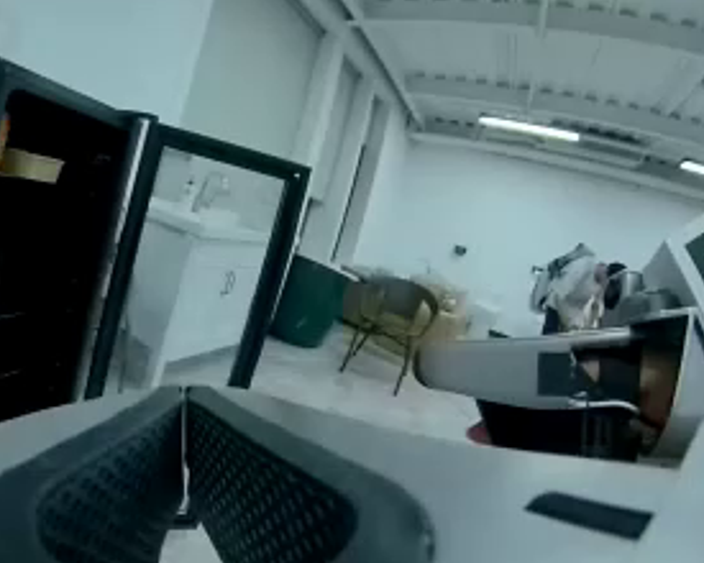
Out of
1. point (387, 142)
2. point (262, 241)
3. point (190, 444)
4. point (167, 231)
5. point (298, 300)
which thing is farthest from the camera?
point (387, 142)

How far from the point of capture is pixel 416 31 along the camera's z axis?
11.064 feet

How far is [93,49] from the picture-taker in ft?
3.508

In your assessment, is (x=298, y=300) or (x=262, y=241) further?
(x=298, y=300)

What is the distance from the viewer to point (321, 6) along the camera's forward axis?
8.597 ft

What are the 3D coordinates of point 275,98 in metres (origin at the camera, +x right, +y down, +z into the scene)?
(-0.502, -1.368, 2.689)

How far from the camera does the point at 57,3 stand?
0.855 metres

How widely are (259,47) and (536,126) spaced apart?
3.439 meters

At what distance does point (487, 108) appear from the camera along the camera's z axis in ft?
14.821

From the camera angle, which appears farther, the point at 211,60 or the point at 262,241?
the point at 211,60

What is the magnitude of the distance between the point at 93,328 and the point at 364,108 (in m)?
3.892

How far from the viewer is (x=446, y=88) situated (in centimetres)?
434.6

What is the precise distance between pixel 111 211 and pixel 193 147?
21.8 cm

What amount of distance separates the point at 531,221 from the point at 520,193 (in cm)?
37.5

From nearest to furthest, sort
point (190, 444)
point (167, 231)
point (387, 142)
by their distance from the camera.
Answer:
point (190, 444), point (167, 231), point (387, 142)

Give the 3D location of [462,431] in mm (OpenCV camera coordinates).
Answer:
(692, 897, 2502)

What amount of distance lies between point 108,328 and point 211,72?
6.053 ft

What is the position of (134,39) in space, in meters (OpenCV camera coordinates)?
(-0.845, -1.026, 1.234)

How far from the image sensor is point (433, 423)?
243.9 cm

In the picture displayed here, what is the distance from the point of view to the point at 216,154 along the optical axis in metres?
0.730

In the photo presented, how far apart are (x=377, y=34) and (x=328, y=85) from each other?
81.3cm

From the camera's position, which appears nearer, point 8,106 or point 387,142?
point 8,106

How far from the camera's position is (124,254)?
26.28 inches
